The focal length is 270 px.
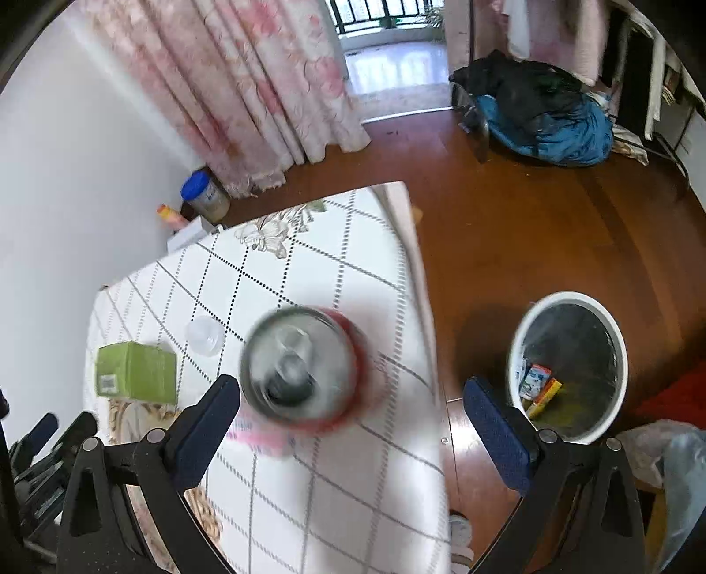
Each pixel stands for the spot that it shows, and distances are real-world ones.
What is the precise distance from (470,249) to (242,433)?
686 millimetres

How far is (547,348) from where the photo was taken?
47.3 centimetres

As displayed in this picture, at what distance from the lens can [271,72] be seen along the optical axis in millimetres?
586

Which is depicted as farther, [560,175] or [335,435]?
[560,175]

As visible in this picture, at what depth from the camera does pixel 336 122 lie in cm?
80.8

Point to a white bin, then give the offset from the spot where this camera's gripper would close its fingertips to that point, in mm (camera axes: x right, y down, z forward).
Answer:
(569, 300), offset (354, -35, 208)

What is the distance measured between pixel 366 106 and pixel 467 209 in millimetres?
748

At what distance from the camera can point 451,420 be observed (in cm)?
55.2

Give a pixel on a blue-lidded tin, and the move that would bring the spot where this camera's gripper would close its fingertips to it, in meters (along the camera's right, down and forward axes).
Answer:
(205, 197), offset (-0.530, -0.410, 0.711)

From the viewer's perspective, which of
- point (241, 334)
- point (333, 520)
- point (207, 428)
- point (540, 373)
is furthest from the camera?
point (540, 373)

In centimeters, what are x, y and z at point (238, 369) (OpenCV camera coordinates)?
(-10.9, 6.7, 24.3)

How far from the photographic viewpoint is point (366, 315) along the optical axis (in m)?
0.23

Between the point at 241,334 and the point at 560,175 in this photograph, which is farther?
the point at 560,175

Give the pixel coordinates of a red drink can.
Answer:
(305, 367)

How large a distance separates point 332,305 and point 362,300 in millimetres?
28

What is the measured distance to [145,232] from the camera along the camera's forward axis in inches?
29.36

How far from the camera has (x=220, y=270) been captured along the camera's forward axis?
0.29 metres

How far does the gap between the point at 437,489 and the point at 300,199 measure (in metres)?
0.90

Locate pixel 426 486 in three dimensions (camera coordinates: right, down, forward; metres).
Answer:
(0.059, 0.147, 0.172)

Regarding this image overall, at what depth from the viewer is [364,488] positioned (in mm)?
181
